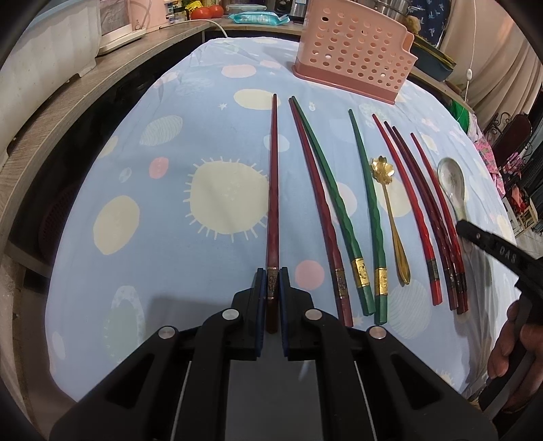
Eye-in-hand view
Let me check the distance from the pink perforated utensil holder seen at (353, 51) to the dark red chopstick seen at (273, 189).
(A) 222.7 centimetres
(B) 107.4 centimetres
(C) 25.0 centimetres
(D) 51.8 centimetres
C
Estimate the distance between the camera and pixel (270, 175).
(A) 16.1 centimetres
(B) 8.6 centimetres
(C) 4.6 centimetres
A
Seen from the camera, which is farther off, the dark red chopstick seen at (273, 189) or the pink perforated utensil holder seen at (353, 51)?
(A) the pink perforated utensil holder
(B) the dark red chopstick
A
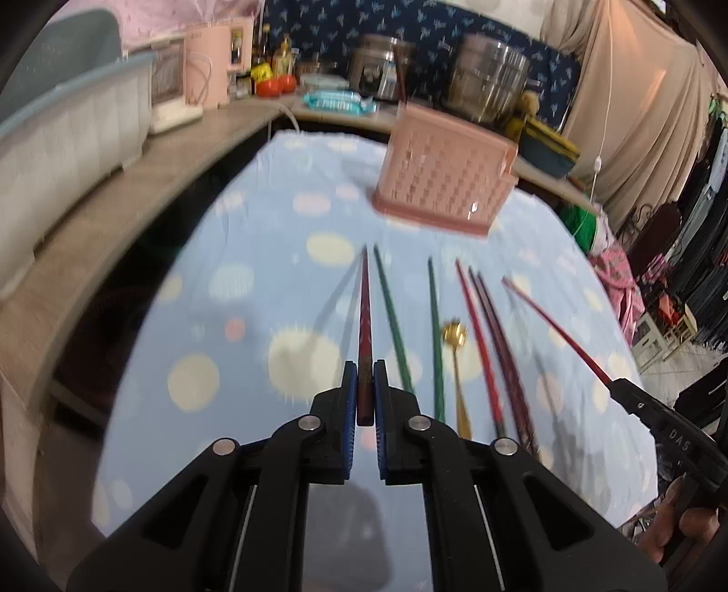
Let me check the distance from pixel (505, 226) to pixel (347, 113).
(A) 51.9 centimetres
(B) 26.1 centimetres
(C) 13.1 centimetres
A
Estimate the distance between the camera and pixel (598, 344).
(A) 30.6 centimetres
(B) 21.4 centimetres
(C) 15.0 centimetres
A
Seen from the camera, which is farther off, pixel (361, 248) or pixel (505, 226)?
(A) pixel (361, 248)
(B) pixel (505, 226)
B
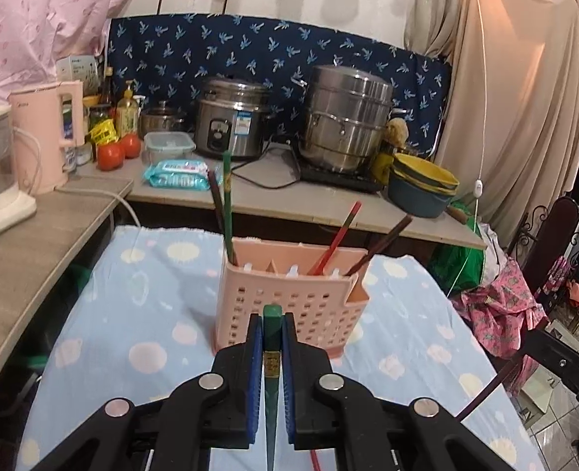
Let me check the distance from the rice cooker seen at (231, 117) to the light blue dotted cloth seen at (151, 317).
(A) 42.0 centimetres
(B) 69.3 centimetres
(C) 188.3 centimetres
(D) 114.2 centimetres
B
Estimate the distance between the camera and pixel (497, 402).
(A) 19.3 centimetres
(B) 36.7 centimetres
B
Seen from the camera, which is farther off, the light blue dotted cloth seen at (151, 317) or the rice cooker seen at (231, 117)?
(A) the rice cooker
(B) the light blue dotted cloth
A
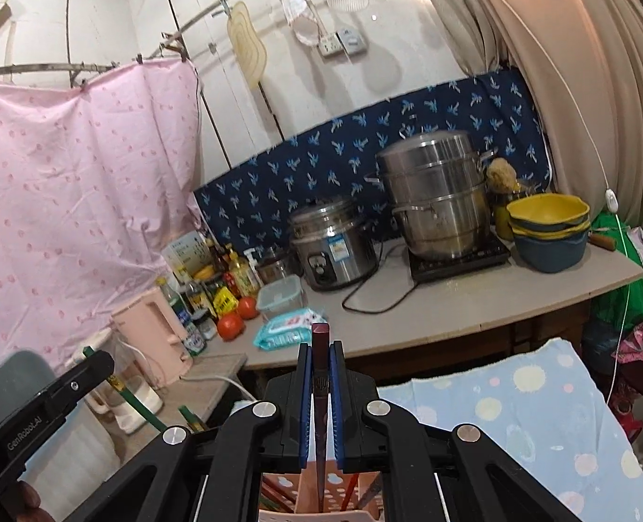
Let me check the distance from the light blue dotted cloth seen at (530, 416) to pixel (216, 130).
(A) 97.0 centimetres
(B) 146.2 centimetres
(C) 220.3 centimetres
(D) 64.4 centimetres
B
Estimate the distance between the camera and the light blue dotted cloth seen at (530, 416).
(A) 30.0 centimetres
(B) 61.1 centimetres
A
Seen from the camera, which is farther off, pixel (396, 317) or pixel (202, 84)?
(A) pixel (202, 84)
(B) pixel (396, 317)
A
